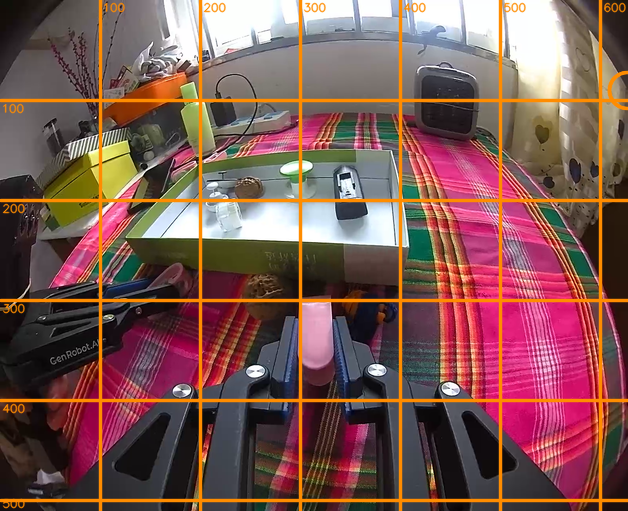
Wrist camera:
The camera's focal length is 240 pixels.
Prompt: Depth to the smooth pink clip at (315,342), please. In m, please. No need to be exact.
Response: Close to 0.11 m.

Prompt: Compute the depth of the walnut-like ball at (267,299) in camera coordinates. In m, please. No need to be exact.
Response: It's about 0.13 m away.

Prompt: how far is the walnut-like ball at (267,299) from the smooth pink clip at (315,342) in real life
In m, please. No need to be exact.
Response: 0.04 m

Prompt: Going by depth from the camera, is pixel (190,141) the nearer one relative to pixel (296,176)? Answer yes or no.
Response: no

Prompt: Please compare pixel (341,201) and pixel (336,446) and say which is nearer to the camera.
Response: Pixel (336,446) is the nearer one.

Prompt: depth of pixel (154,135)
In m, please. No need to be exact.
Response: Estimated at 0.48 m.

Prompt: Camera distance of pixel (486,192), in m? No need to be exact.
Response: I'd estimate 0.22 m.

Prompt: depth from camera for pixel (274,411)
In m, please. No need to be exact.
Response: About 0.07 m from the camera.

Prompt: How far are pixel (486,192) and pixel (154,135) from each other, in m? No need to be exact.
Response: Roughly 0.73 m.

